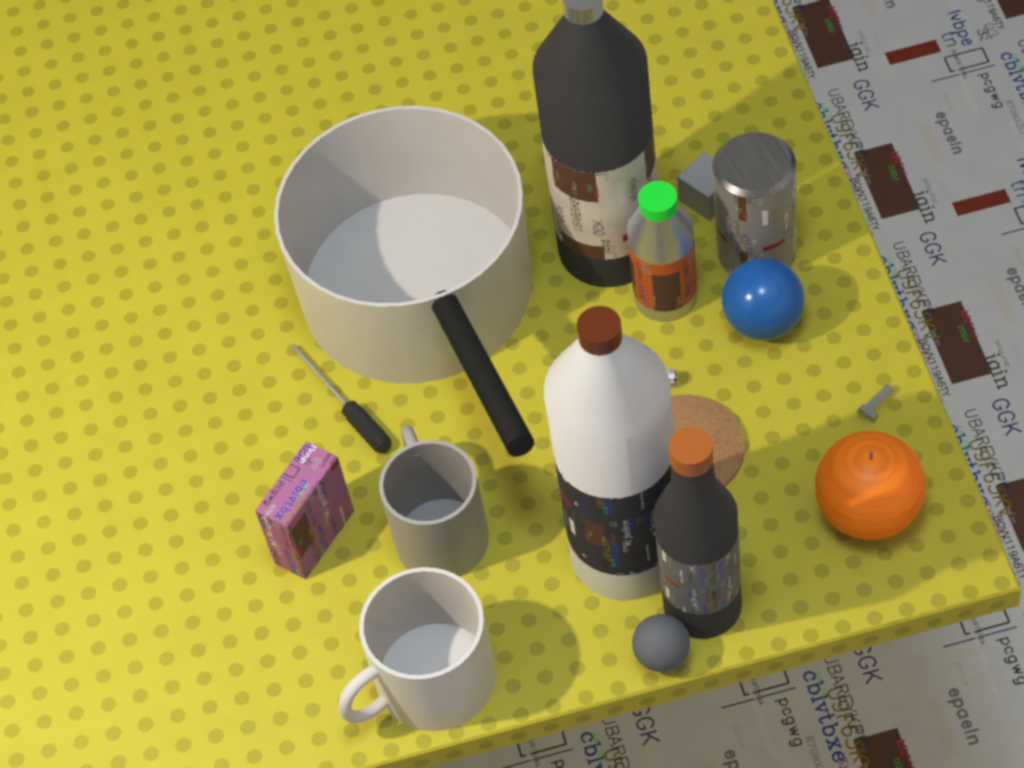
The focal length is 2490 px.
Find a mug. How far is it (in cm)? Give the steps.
Location: (423, 642)
Edge pixels: (413, 727), (429, 568)
Size in pixels = √((429 - 413)² + (727 - 568)²) = 160 px
Actual size ≈ 12.1 cm
Depth = focal length · actual size / size in pixels = 2490 · 12.1 / 160 = 188.3 cm
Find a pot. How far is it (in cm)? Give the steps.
Location: (411, 241)
Edge pixels: (293, 284), (531, 280)
Size in pixels = √((531 - 293)² + (284 - 280)²) = 238 px
Actual size ≈ 19.7 cm
Depth = focal length · actual size / size in pixels = 2490 · 19.7 / 238 = 206.1 cm
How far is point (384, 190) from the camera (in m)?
2.123
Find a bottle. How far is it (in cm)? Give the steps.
Location: (594, 137)
Edge pixels: (543, 147), (653, 138)
Size in pixels = √((653 - 543)² + (147 - 138)²) = 110 px
Actual size ≈ 8.6 cm
Depth = focal length · actual size / size in pixels = 2490 · 8.6 / 110 = 194.7 cm
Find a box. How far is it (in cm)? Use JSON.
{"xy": [305, 510], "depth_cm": 189.0}
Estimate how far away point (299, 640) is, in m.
1.915
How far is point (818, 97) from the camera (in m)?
3.122
